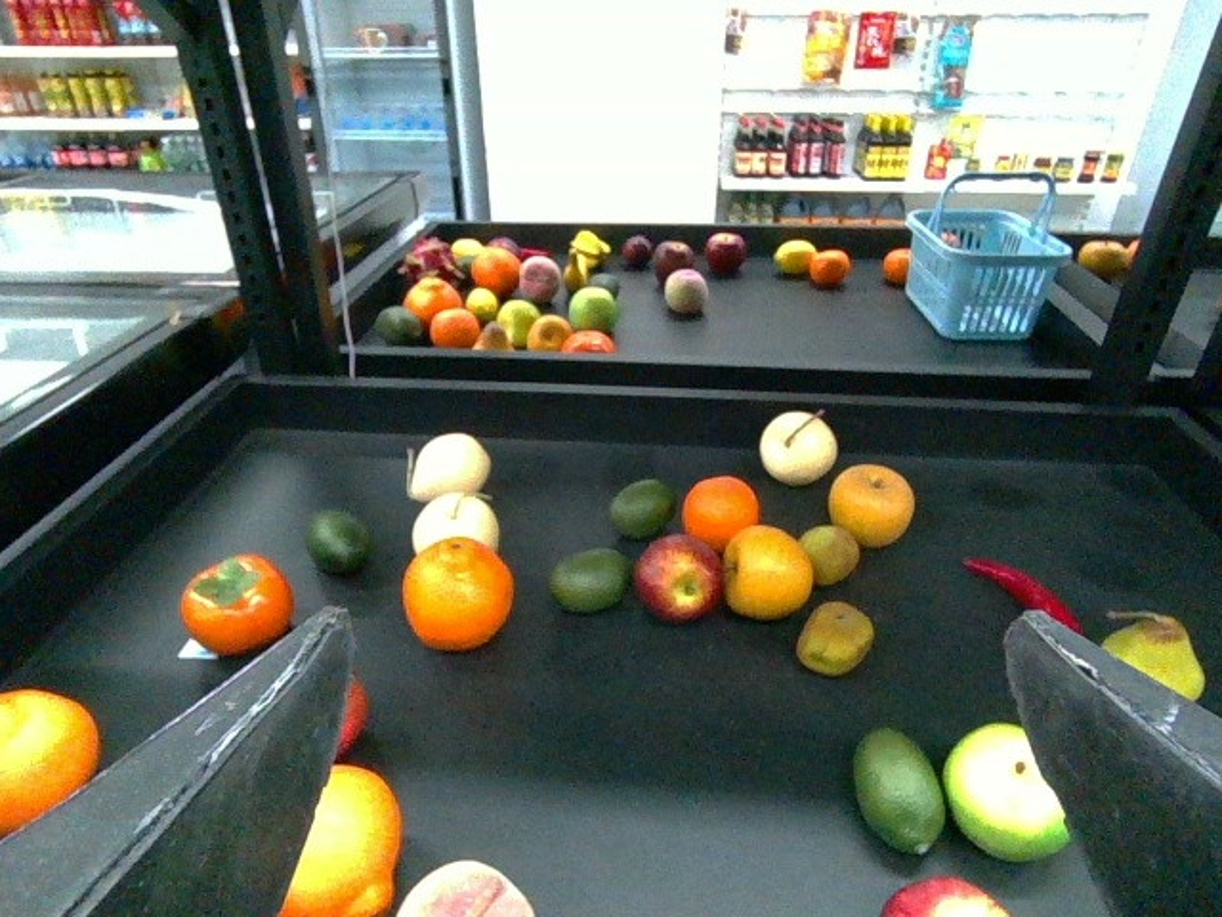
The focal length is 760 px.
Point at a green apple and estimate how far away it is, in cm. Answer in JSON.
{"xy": [1003, 803], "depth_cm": 49.5}
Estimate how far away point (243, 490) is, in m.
0.913
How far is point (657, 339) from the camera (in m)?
1.471
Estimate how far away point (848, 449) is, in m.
1.012
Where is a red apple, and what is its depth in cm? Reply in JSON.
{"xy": [676, 574], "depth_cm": 68.9}
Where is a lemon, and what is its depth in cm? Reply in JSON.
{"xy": [795, 253], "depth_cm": 180.6}
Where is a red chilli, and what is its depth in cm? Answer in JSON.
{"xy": [1024, 587], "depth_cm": 73.9}
